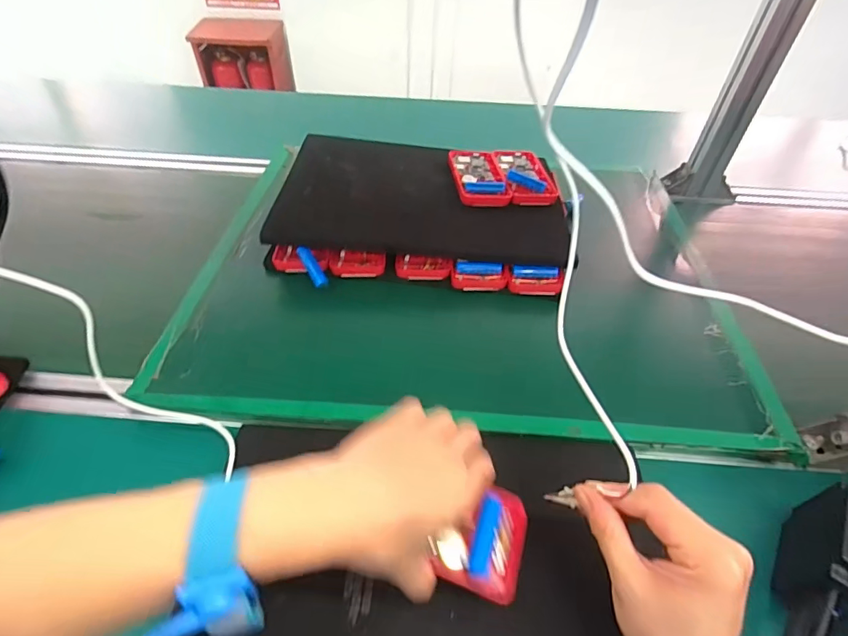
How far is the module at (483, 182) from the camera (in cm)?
62.5
